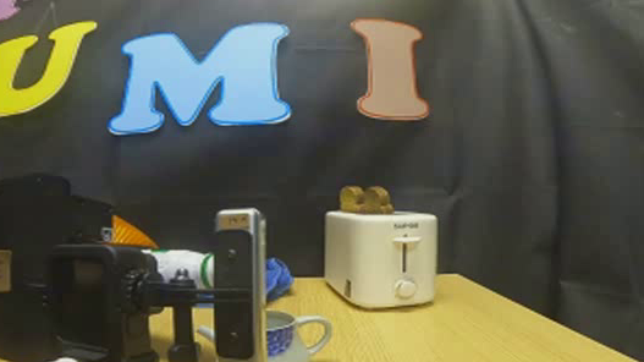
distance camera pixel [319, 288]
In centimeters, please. around 62.7 cm
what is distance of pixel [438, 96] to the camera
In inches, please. around 28.6 in
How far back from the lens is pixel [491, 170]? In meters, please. around 0.699 m
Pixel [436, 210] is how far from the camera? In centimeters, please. around 71.5 cm
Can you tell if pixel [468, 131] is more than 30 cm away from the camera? yep
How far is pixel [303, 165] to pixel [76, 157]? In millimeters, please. around 463 mm
